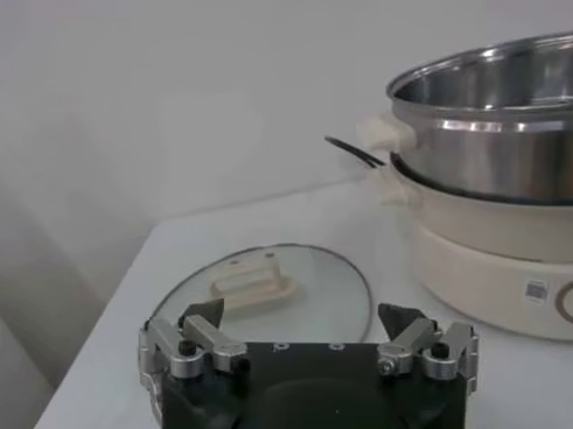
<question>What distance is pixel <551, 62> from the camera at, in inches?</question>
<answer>17.5 in</answer>
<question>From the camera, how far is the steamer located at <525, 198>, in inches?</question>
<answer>11.4 in</answer>
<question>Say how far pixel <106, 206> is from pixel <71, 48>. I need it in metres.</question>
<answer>0.287 m</answer>
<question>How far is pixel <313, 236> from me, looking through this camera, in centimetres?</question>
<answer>59.2 cm</answer>
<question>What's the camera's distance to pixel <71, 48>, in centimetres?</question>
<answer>61.1 cm</answer>
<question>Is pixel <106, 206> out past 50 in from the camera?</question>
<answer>no</answer>
